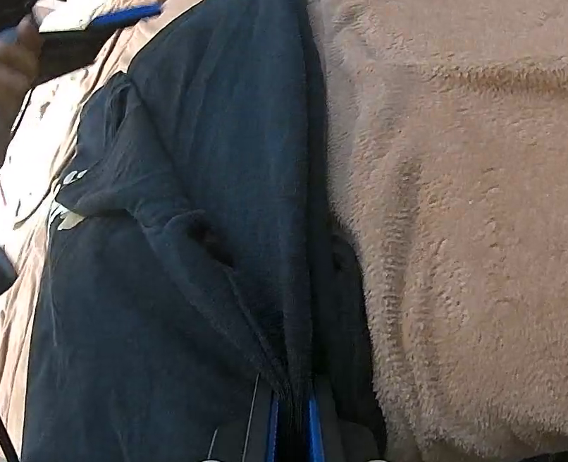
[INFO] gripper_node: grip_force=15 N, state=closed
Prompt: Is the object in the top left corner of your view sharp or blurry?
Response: Blurry

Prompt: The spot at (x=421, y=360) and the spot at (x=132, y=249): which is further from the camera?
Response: The spot at (x=132, y=249).

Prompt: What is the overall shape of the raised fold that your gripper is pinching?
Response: Long and narrow, like a ridge

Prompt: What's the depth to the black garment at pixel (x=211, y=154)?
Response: ~18.2 cm.

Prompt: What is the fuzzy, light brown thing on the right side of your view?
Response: It is a soft, plush fabric, like a blanket or towel.

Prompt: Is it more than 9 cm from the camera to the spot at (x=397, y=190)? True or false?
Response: True.

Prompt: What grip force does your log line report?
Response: The log line reports a grip force of 15 N.

